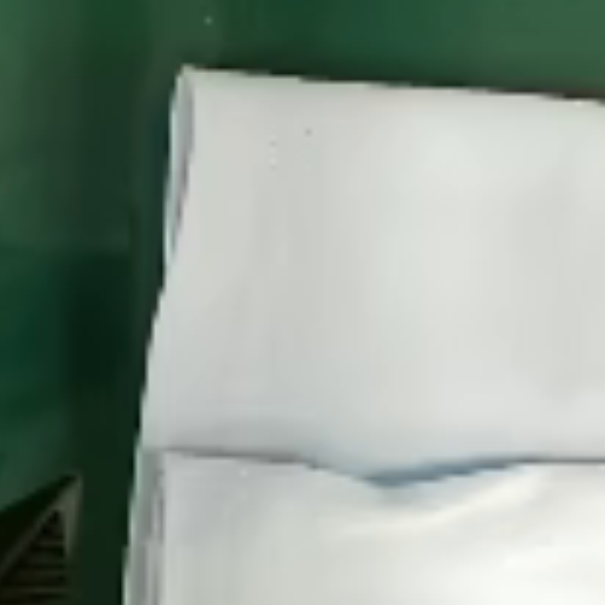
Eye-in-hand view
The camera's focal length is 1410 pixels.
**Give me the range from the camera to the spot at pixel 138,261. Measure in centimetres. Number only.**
24.4

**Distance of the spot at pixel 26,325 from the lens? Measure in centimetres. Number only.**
24.1

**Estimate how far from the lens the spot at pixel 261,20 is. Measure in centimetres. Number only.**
24.3

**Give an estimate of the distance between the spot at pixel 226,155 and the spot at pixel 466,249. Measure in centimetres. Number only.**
4.8

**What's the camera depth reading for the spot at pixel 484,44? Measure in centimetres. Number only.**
25.3

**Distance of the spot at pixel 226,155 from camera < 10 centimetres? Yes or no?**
no

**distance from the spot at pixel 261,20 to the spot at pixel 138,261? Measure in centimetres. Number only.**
4.7

